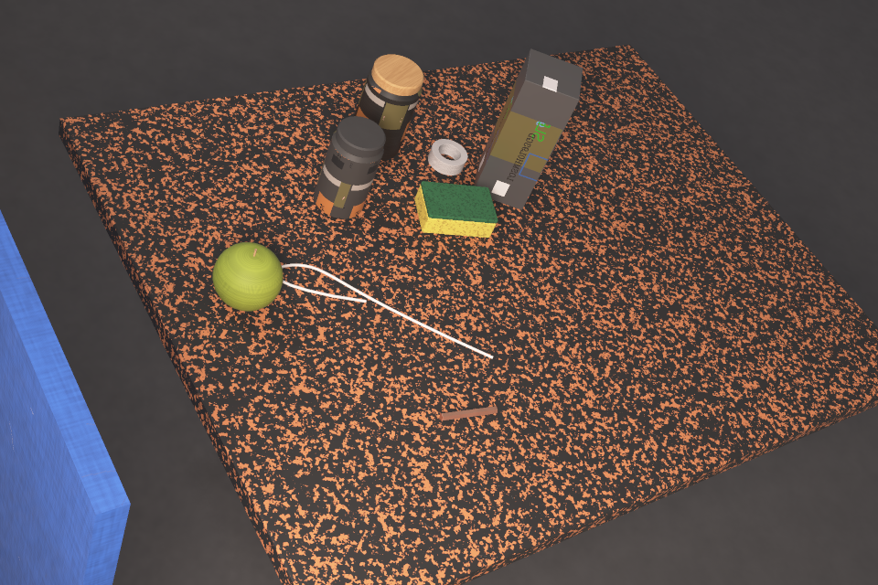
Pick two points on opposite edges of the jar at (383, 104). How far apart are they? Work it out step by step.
True size ≈ 7.0 cm
Edge pixels: (360, 96), (412, 115)
Size in the image = √((412 − 360)² + (115 − 96)²) = 55 px
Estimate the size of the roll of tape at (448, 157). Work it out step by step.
True size ≈ 4.8 cm
Edge pixels: (431, 150), (464, 164)
Size in the image = √((464 − 431)² + (164 − 150)²) = 36 px
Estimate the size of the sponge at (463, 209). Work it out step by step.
True size ≈ 10.2 cm
Edge pixels: (416, 206), (495, 212)
Size in the image = √((495 − 416)² + (212 − 206)²) = 79 px
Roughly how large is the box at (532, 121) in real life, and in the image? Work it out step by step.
True size ≈ 20.8 cm
Edge pixels: (496, 200), (560, 61)
Size in the image = √((560 − 496)² + (200 − 61)²) = 153 px
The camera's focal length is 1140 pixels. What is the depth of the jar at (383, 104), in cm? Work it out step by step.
Distance from the camera = focal length × true size / size in the image = 1140 × 7.0 / 55 = 145.1 cm
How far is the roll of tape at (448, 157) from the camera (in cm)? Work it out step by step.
Distance from the camera = focal length × true size / size in the image = 1140 × 4.8 / 36 = 152.0 cm
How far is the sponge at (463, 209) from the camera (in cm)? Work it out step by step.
Distance from the camera = focal length × true size / size in the image = 1140 × 10.2 / 79 = 147.2 cm
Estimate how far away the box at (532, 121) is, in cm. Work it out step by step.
Distance from the camera = focal length × true size / size in the image = 1140 × 20.8 / 153 = 155.0 cm
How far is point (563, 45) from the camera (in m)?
2.98
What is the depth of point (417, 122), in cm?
160.3
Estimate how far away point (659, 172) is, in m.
1.70
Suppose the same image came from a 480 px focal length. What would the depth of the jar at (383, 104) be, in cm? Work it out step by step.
Distance from the camera = focal length × true size / size in the image = 480 × 7.0 / 55 = 61.1 cm
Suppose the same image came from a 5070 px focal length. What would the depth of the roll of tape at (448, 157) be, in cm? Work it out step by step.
Distance from the camera = focal length × true size / size in the image = 5070 × 4.8 / 36 = 676.0 cm
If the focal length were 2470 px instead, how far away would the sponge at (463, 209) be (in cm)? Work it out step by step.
Distance from the camera = focal length × true size / size in the image = 2470 × 10.2 / 79 = 318.9 cm
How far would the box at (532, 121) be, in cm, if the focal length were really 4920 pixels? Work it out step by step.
Distance from the camera = focal length × true size / size in the image = 4920 × 20.8 / 153 = 668.9 cm
